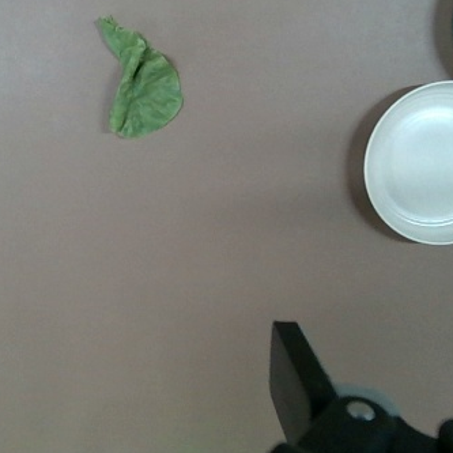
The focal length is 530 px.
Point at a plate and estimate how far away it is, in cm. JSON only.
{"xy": [446, 162], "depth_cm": 64.2}
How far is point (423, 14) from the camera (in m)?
0.63
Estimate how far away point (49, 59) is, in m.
0.63
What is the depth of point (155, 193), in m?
0.65
